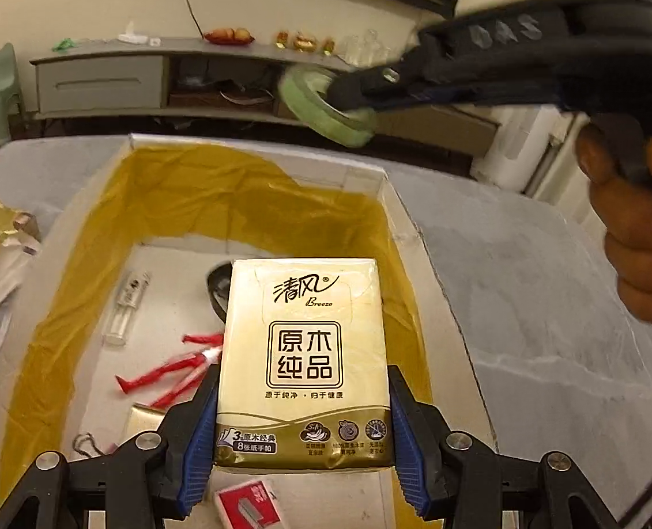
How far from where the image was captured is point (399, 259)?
25.2 centimetres

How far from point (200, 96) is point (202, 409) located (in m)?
1.55

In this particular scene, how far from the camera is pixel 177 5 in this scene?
4.003 ft

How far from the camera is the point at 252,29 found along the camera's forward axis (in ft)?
4.63

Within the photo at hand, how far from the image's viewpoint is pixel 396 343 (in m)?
0.24

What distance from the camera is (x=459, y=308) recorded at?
1.242 feet

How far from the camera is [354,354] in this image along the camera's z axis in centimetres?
10.4

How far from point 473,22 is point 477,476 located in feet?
0.35

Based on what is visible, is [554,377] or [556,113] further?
[556,113]

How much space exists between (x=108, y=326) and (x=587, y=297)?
2.232 ft

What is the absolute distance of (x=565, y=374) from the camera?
34.4 cm

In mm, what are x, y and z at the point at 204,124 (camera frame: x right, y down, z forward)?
(-571, -683, 1541)

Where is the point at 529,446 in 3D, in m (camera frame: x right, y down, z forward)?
(0.196, 0.168, 0.262)

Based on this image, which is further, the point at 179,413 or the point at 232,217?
the point at 232,217

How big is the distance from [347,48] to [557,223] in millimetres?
1348

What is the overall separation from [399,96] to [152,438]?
13.7 cm

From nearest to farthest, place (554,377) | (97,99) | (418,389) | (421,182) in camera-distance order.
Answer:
(418,389) < (554,377) < (421,182) < (97,99)

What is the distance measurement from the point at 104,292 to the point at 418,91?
255 millimetres

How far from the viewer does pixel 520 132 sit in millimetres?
1655

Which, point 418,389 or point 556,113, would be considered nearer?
point 418,389

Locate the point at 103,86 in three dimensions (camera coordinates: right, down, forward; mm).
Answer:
(-910, -762, 1128)

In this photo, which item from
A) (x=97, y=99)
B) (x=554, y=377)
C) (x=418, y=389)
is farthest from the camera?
(x=97, y=99)

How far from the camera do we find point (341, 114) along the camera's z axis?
0.13 m
